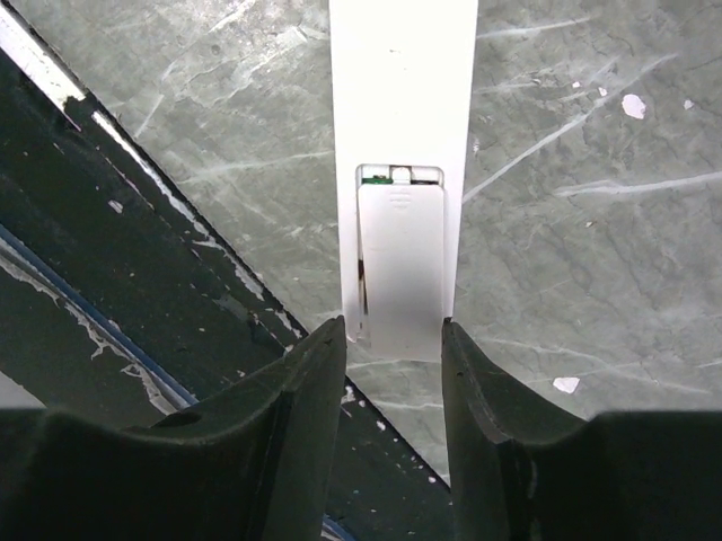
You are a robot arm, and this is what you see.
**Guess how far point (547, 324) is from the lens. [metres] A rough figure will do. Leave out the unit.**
0.17

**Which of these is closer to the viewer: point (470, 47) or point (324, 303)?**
point (470, 47)

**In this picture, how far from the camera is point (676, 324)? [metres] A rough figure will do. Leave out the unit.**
0.17

